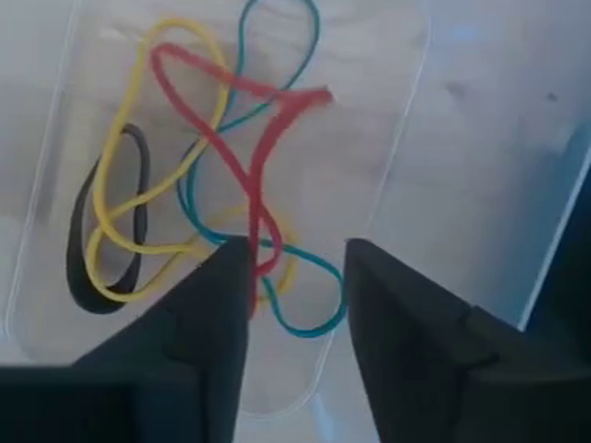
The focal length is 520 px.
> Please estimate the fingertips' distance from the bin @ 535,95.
12.4 cm
